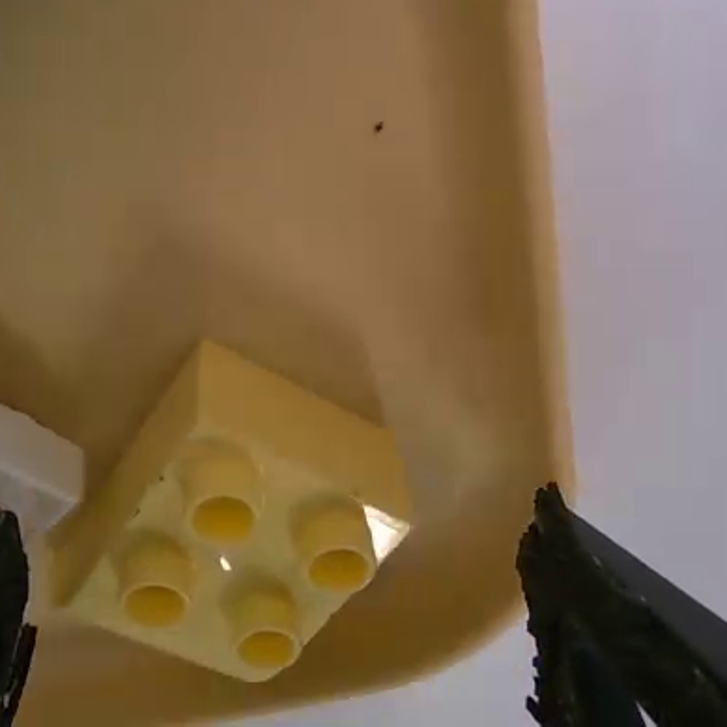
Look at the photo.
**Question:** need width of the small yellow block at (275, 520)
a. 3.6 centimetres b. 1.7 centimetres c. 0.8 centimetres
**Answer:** a. 3.6 centimetres

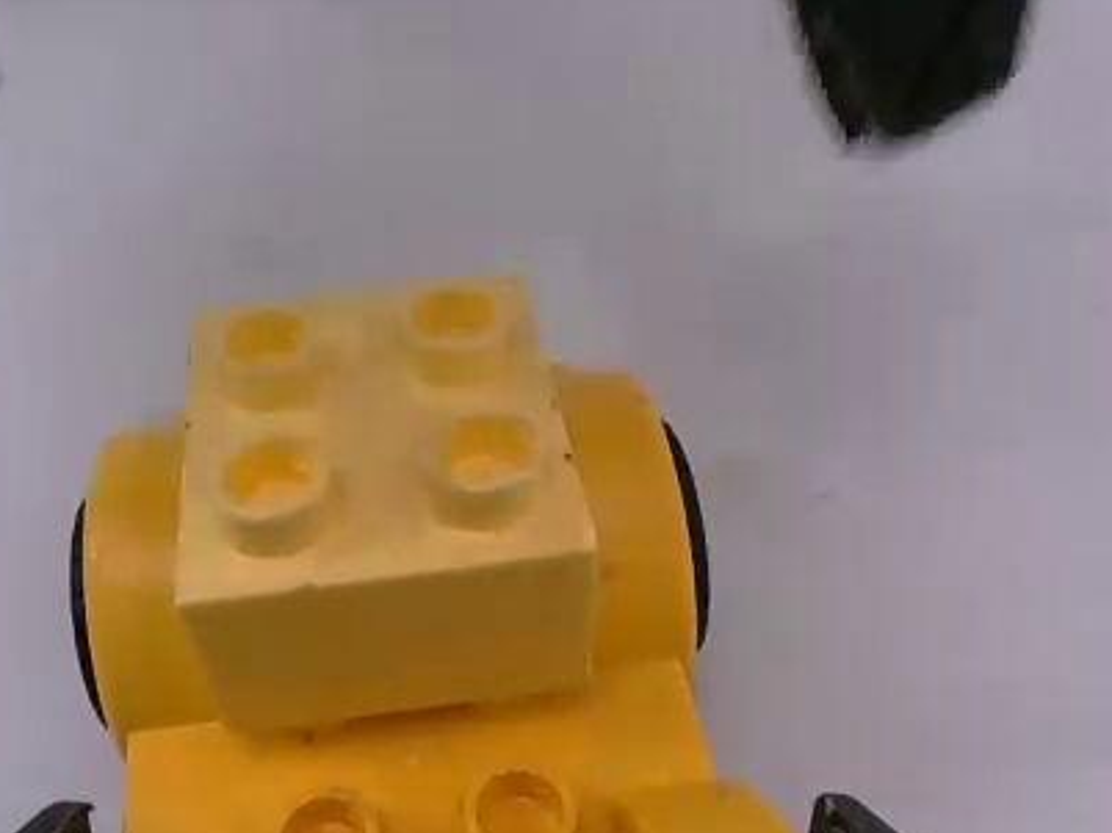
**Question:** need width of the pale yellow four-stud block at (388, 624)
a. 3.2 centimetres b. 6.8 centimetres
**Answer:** a. 3.2 centimetres

